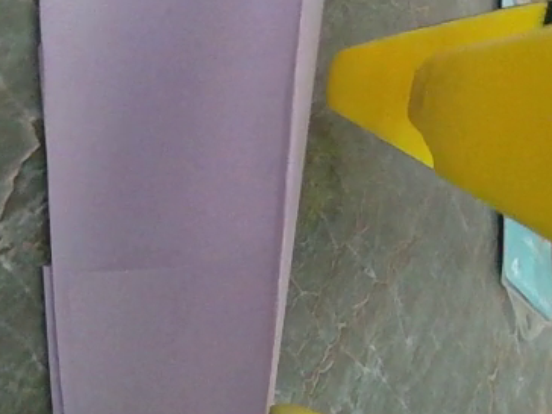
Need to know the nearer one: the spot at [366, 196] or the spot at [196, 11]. the spot at [196, 11]
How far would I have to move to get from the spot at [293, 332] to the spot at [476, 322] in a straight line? 134 mm
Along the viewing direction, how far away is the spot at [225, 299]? 128 mm
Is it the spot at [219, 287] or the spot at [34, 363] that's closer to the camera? the spot at [34, 363]
